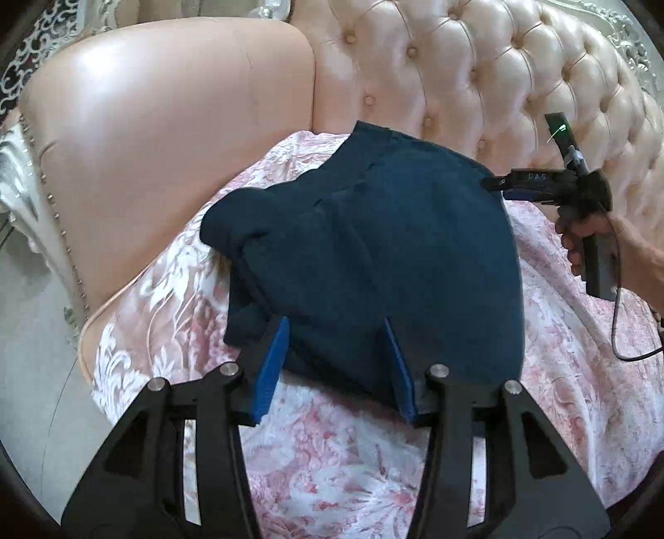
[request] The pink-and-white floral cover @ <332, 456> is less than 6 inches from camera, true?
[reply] yes
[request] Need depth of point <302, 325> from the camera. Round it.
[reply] I'd estimate 5 inches.
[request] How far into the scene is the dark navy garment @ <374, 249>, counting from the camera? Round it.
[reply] Depth: 6 inches.
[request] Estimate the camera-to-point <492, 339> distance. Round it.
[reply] 5 inches from the camera.
